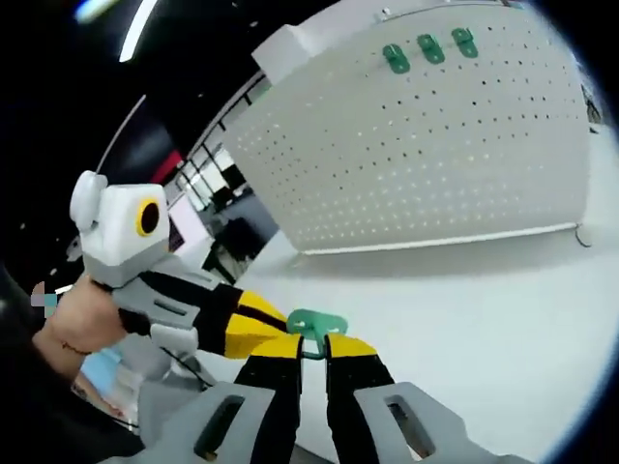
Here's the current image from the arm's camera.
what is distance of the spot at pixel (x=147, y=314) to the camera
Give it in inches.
Roughly 3.4 inches from the viewpoint.
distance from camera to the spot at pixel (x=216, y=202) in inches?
Roughly 109.2 inches from the viewpoint.
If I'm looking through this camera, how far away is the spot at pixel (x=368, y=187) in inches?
Its depth is about 13.0 inches.
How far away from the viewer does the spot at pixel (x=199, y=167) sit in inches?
Its depth is about 183.4 inches.
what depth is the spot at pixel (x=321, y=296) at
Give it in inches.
The spot at pixel (x=321, y=296) sits about 15.5 inches away.
